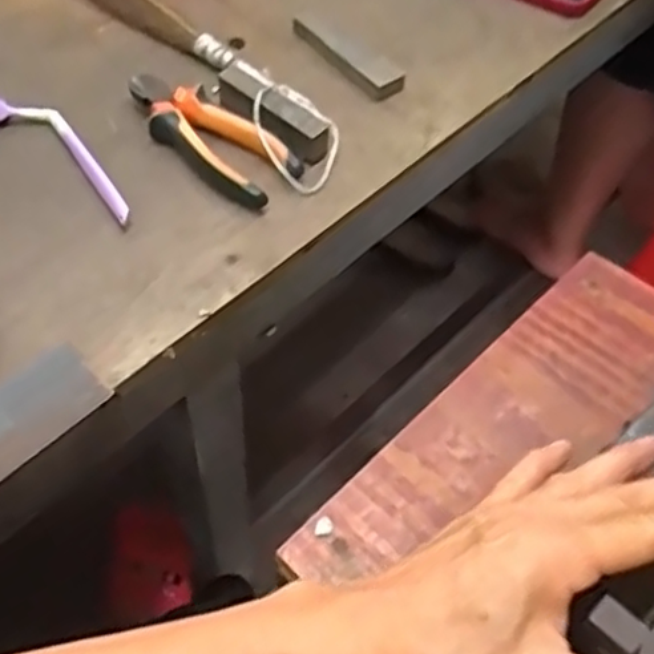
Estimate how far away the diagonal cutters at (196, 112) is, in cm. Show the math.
Edges: (138, 74), (295, 179)
Real size: about 13.5 cm
Size in pixels = sqrt((295 - 138)^2 + (179 - 74)^2) = 189 px
Focal length: about 800 px
Distance from the camera = focal length * real size / size in pixels = 800 * 13.5 / 189 = 57.1 cm
